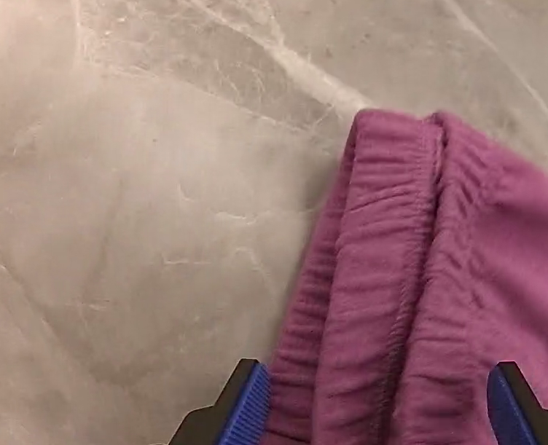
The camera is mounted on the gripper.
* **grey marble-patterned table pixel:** (88, 134)
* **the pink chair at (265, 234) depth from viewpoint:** Not in frame.
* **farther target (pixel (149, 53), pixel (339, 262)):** Pixel (149, 53).
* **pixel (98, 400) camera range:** 10.8 centimetres.
